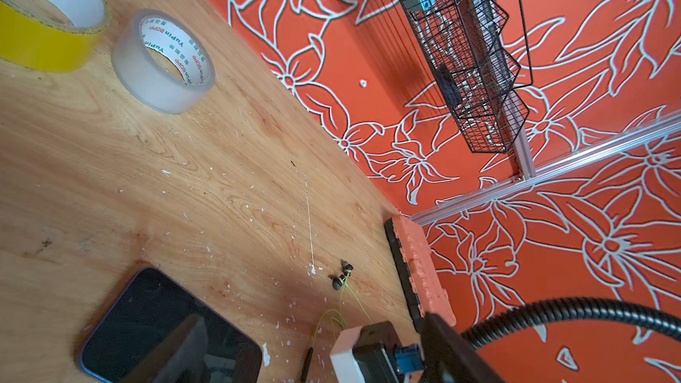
(1) How far forward, along the gripper's axis, is the phone at pixel [154, 304] from the tips of the jaws? No need to be exact. Write numbers in words.
Solution: eight centimetres
(2) How far apart sideways are the gripper tips and the phone at pixel [154, 304], and in what direction? No need to be exact. Write numbers in words.
Solution: left: twelve centimetres
